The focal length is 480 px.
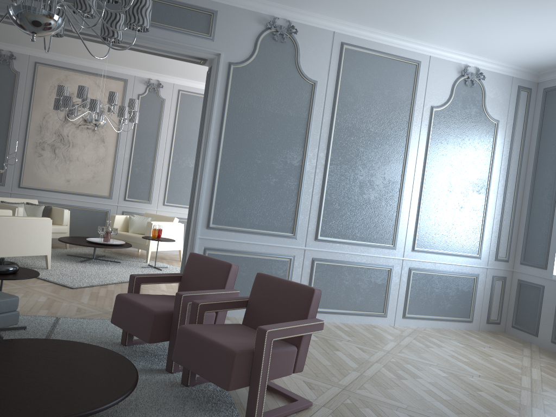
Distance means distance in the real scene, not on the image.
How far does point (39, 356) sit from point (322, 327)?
1357 mm

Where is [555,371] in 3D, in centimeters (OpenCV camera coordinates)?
(222, 137, 386)

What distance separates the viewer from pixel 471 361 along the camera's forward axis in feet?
12.5

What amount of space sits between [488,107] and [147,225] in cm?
437

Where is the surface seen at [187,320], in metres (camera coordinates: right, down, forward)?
(-0.54, 0.71, 2.84)

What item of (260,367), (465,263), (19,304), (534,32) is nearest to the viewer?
(260,367)

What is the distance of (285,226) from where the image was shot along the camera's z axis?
433 cm

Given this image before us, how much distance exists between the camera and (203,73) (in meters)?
7.00

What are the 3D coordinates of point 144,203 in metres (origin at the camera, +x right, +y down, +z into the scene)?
(-2.08, 0.06, 7.48)

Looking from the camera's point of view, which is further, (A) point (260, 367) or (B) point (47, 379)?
(A) point (260, 367)

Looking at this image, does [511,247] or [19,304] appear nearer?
[19,304]

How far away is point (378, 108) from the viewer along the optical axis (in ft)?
15.0

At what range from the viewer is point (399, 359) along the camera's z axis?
361 centimetres

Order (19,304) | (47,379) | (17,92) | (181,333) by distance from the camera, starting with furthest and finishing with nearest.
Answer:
(17,92) > (19,304) > (181,333) > (47,379)

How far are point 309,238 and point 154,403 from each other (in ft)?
7.67

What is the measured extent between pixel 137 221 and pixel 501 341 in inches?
191

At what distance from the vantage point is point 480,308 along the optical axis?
4.99 meters

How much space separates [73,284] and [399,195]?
3.24 m

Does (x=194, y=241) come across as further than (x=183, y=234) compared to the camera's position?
No

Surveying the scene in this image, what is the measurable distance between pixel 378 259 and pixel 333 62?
1.90 metres

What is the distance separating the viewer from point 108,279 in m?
4.98

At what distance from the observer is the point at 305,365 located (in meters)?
3.20

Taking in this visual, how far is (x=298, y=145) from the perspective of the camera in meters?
4.34
